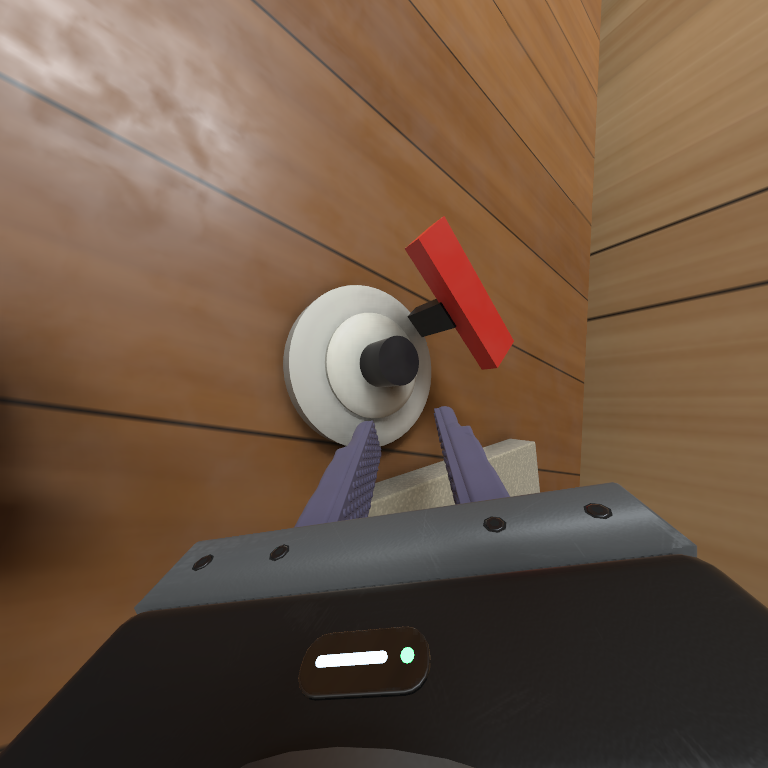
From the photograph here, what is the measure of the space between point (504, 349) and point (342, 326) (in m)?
0.116

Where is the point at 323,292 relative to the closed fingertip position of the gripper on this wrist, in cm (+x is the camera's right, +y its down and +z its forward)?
(-5.9, -9.8, 2.2)

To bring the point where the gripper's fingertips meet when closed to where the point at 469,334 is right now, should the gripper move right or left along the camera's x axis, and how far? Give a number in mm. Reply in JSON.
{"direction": "right", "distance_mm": 43}

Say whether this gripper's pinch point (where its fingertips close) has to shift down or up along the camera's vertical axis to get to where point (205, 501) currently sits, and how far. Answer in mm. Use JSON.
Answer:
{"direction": "down", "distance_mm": 36}

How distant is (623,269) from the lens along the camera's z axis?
511 millimetres

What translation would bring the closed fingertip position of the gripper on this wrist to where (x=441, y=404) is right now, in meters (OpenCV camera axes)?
(0.039, -0.011, 0.083)

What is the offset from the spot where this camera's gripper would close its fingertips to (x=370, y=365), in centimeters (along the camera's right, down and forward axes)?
(-2.3, -4.3, -0.4)

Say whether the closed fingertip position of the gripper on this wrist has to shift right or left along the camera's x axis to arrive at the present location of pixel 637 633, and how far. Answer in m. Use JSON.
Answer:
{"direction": "right", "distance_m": 0.018}

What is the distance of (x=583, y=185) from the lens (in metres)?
0.476

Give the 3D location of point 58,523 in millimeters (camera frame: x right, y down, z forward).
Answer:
(-148, 64, 128)

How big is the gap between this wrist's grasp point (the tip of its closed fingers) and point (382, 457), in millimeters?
54

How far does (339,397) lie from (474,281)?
11.8 cm

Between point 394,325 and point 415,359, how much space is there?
0.037 metres

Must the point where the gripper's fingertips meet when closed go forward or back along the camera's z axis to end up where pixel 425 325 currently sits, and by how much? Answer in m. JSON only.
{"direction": "forward", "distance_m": 0.024}

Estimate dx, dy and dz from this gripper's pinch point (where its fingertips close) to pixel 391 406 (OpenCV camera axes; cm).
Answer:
(-0.9, -1.5, 2.0)

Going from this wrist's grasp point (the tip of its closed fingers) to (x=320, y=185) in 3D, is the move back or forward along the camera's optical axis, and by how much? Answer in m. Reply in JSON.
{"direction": "forward", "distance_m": 0.025}

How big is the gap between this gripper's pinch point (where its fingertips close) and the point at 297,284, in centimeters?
12.5

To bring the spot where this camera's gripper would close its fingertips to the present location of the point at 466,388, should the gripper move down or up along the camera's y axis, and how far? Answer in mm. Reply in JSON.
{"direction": "up", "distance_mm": 26}

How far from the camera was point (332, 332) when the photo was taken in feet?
0.616

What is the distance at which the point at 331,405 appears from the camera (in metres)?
0.185
